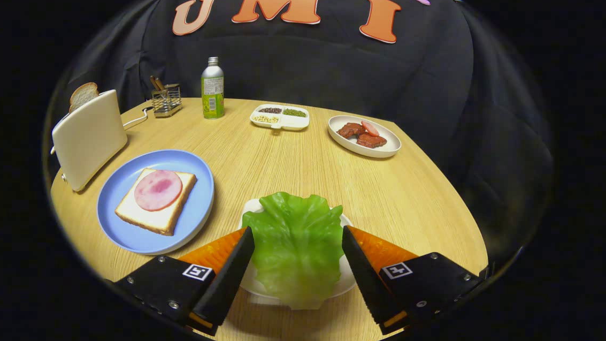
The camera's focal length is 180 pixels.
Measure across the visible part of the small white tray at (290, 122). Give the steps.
Actual span: about 16.1 cm
Edges: (251, 114), (309, 120)
Span in pixels = sqrt((309 - 251)^2 + (120 - 114)^2) = 58 px
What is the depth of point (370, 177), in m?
0.311
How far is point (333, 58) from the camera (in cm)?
56.1
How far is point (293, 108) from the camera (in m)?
0.546
